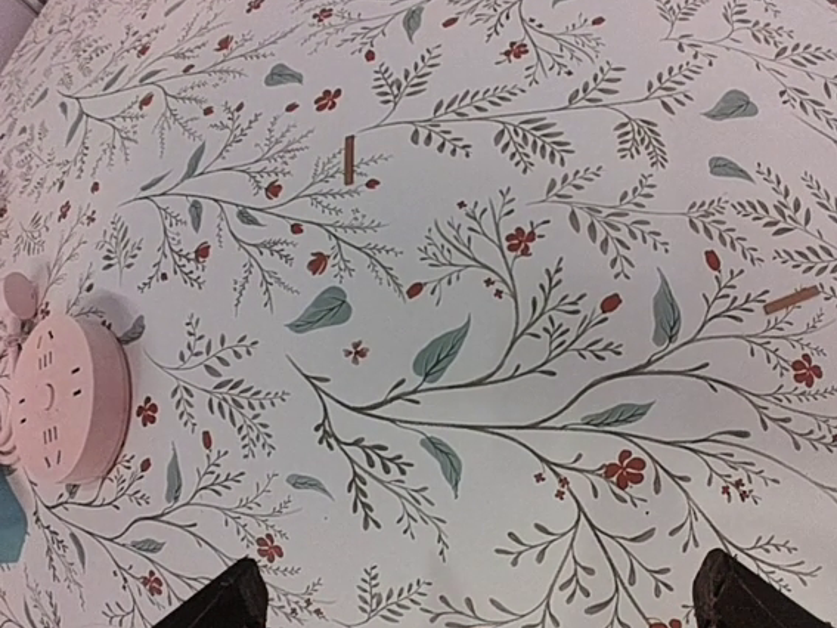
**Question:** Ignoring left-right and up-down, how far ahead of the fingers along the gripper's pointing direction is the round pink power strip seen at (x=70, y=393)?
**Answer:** About 11.9cm, forward only.

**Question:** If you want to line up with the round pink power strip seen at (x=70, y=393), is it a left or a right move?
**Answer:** Left!

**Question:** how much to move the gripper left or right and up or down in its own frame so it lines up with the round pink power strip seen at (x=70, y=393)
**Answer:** It's 22.3cm left and 3.4cm down in the gripper's frame.

